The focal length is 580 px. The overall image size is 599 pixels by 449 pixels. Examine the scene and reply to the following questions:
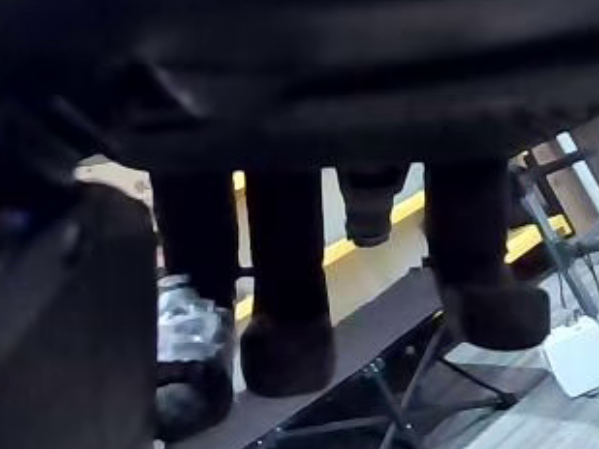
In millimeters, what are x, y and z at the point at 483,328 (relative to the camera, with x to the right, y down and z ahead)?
(40, 23, 125)

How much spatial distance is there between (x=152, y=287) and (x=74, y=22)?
32 millimetres

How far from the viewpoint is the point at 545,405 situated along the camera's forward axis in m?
1.573

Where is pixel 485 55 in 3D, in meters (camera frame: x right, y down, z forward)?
(0.016, -0.014, 0.053)

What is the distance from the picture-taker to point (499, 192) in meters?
0.122

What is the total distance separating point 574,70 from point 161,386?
2.68 inches

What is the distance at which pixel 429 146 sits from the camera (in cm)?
6.5

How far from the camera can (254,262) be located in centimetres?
11.3

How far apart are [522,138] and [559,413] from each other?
65.32 inches

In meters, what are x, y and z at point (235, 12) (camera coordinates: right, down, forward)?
(-0.005, -0.016, 0.048)

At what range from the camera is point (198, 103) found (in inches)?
2.22

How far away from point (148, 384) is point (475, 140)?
4.7 centimetres

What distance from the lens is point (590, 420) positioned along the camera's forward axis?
138.7 cm

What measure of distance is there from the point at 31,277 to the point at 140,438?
2.8 centimetres

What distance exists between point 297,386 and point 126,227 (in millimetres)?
63

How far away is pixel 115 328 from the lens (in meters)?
0.061

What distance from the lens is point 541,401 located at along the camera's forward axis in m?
1.610

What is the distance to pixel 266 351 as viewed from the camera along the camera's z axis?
11.0 cm
